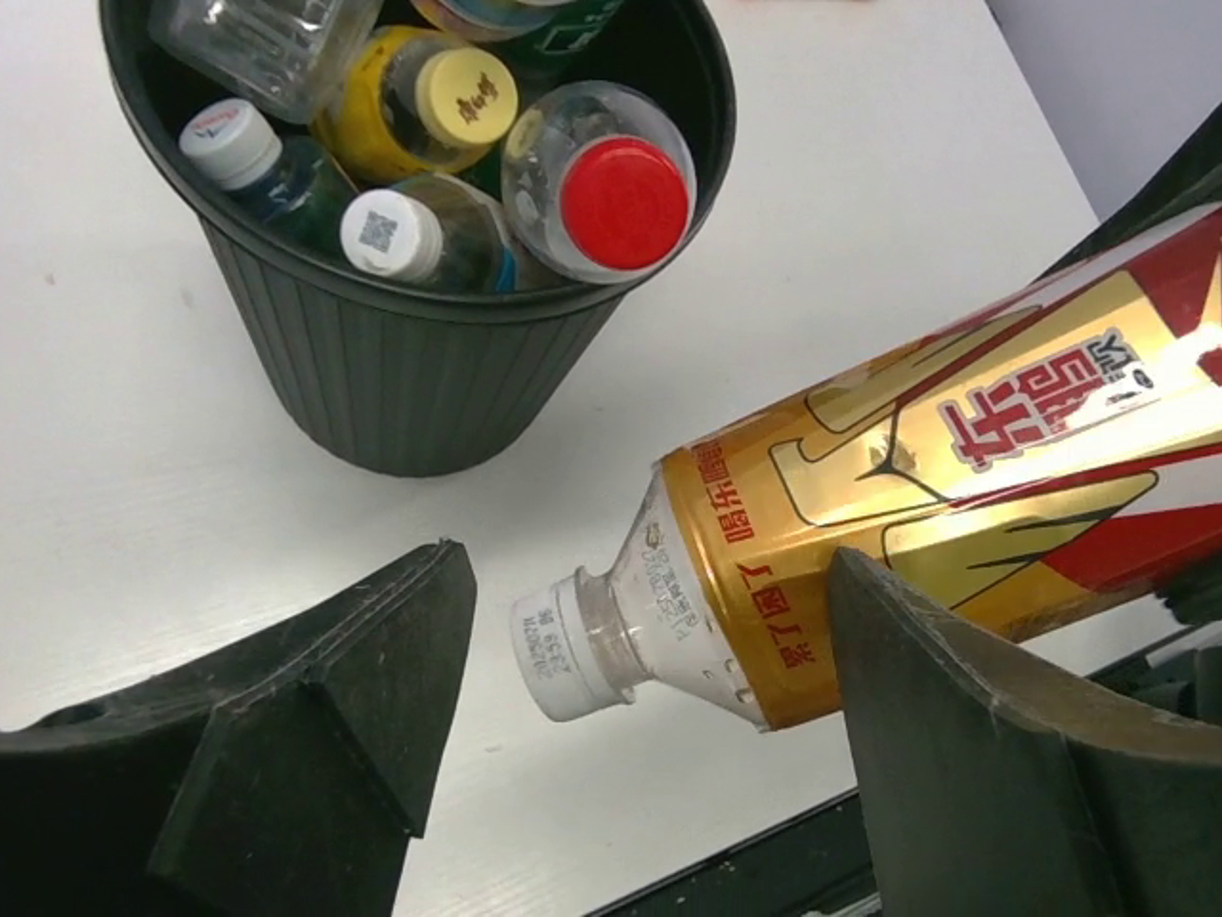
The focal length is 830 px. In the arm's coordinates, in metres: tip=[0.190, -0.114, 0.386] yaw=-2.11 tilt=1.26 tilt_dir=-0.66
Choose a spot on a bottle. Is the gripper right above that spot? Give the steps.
Bottle: at (1175, 396)
Where the gripper would land: (621, 577)
Offset right in the picture ≈ 0.085 m
Offset up in the picture ≈ 0.027 m
Picture right, in the arm's axes = (cos(yaw), sin(yaw)) = (cos(-2.11), sin(-2.11)) = (-0.513, -0.858)
Picture up, in the arm's axes = (-sin(yaw), cos(yaw)) = (0.858, -0.513)
Move = offset right × picture right + offset up × picture up = 0.085 × (-0.513, -0.858) + 0.027 × (0.858, -0.513) = (-0.020, -0.087) m
Target = tip + move = (0.190, -0.114) + (-0.020, -0.087) = (0.170, -0.201) m
Length of the move = √((-0.020)² + (-0.087)²) = 0.089 m
Lined up (within 0.02 m)? 0.089 ≥ 0.02, so no
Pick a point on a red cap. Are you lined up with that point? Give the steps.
Red cap: at (623, 195)
Where the gripper would land: (621, 577)
Offset right in the picture ≈ -0.001 m
Offset up in the picture ≈ 0.094 m
Picture right, in the arm's axes = (cos(yaw), sin(yaw)) = (cos(-2.11), sin(-2.11)) = (-0.513, -0.858)
Picture up, in the arm's axes = (-sin(yaw), cos(yaw)) = (0.858, -0.513)
Move = offset right × picture right + offset up × picture up = -0.001 × (-0.513, -0.858) + 0.094 × (0.858, -0.513) = (0.081, -0.047) m
Target = tip + move = (0.190, -0.114) + (0.081, -0.047) = (0.271, -0.161) m
Length of the move = √(0.081² + (-0.047)²) = 0.094 m
Lined up (within 0.02 m)? 0.094 ≥ 0.02, so no
